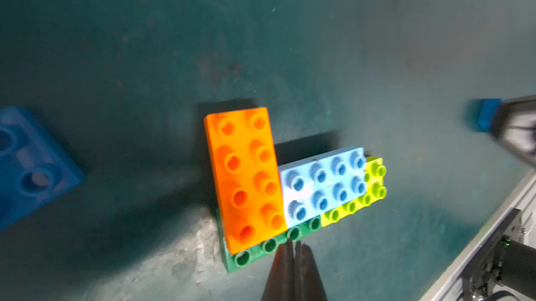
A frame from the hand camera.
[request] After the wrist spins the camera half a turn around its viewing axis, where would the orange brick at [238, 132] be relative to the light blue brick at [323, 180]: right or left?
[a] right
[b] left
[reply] a
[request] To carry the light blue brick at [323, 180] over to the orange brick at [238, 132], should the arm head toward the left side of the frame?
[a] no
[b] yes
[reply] b
